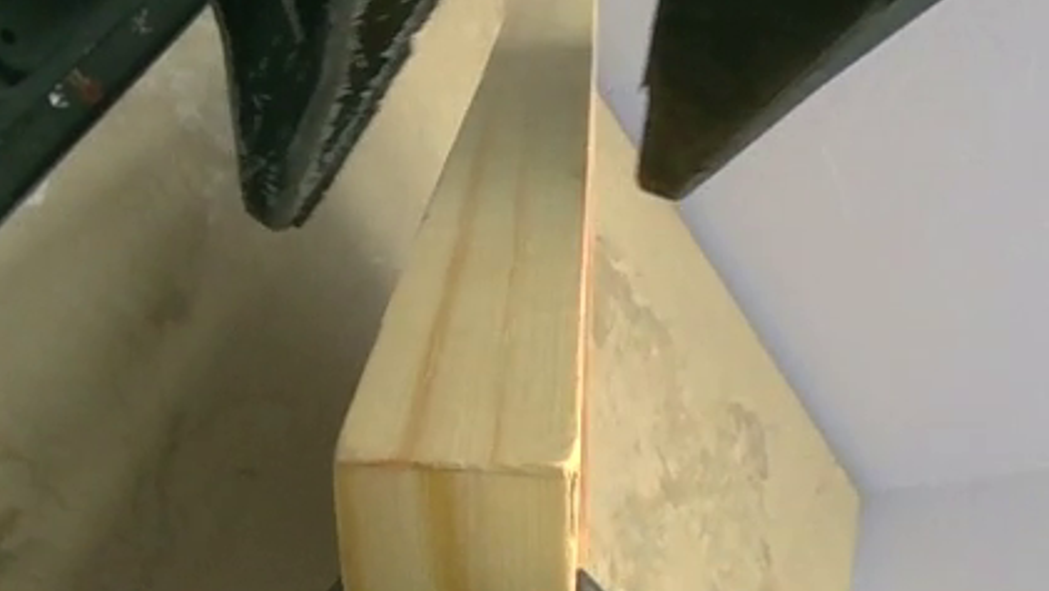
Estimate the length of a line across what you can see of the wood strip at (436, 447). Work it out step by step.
Real span ≈ 1.9 cm
Opposite edges: (340, 444), (579, 453)
Span in the image = √((579 − 340)² + (453 − 444)²) = 239 px
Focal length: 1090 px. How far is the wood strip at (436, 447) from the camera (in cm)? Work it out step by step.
Depth = focal length × real span / span in the image = 1090 × 1.9 / 239 = 8.7 cm
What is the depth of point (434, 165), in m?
0.616
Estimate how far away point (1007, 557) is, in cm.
88.9
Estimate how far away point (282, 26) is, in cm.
14.3
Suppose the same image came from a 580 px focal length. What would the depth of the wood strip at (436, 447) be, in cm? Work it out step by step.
Depth = focal length × real span / span in the image = 580 × 1.9 / 239 = 4.6 cm
